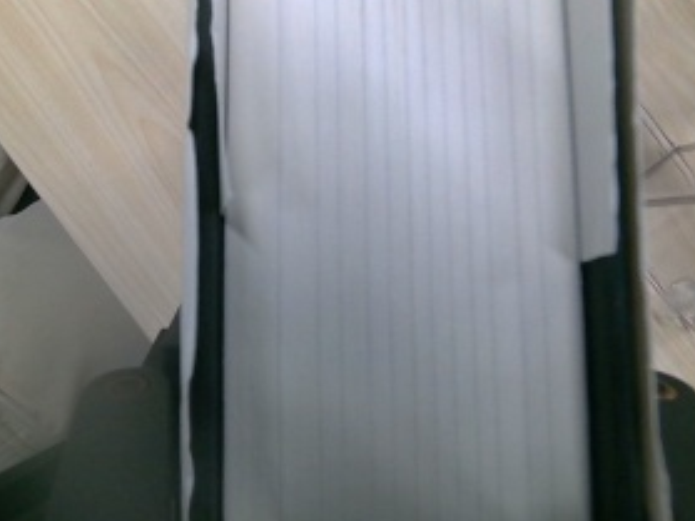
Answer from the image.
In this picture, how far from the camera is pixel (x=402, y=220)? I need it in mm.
65
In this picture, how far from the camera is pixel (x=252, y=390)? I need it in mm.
64
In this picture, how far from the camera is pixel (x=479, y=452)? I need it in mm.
63
